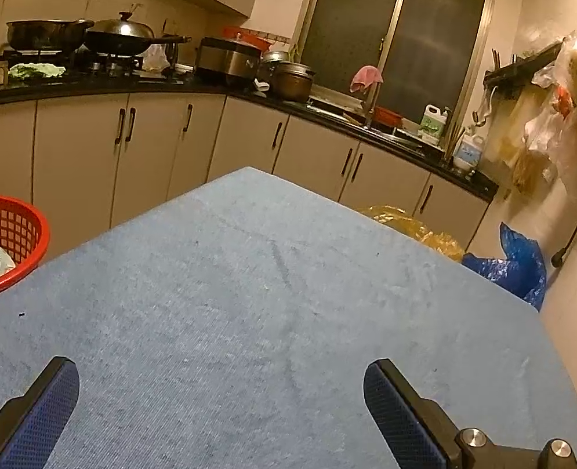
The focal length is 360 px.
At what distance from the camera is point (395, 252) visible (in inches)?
22.54

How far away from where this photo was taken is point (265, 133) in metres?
1.740

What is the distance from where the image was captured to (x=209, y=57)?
1670 millimetres

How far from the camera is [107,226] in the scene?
1.251 meters

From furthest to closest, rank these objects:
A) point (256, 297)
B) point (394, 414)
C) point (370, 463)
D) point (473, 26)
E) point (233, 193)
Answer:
point (473, 26) > point (233, 193) > point (256, 297) > point (370, 463) > point (394, 414)

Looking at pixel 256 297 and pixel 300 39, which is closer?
pixel 256 297

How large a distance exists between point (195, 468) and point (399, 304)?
32.4 cm

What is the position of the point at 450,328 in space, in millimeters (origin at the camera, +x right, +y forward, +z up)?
(216, 418, -115)

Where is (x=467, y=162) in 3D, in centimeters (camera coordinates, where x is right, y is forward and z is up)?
(102.2, 179.6, 41.1)

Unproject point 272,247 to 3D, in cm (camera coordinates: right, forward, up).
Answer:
(-2.0, 43.5, -1.6)

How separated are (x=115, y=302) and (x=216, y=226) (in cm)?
19.5

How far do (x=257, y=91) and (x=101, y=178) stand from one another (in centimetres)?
121.8

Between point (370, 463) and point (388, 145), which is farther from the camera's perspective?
point (388, 145)

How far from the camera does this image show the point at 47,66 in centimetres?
77.6

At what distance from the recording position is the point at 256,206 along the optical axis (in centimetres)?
53.1

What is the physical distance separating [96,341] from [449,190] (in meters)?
1.652

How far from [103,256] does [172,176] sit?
1.354 metres

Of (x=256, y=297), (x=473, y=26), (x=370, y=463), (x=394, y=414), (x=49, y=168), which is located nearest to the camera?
(x=394, y=414)

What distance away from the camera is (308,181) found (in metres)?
1.759

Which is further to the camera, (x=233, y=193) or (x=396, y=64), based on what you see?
(x=396, y=64)

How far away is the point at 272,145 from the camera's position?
5.734 feet

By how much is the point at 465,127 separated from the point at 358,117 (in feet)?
2.138

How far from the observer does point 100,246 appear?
0.310 metres
